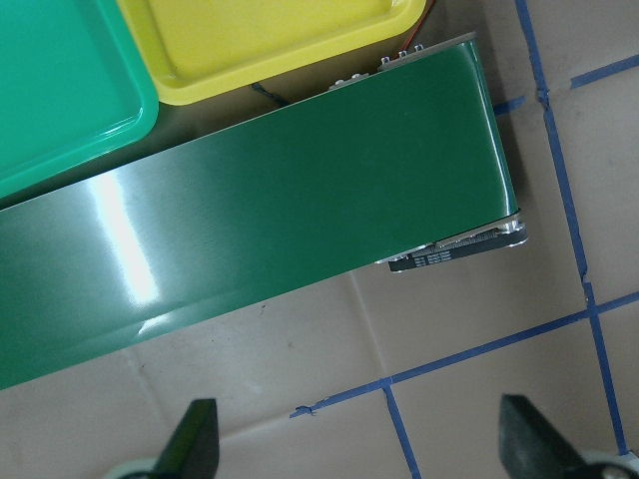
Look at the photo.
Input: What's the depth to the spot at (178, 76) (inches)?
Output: 16.8
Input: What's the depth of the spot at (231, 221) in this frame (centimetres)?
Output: 39.1
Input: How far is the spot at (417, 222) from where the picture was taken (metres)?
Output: 0.397
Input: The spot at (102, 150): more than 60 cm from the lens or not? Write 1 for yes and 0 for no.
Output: 0
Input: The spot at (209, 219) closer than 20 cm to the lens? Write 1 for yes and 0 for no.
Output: 0
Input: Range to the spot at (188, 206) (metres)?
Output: 0.387
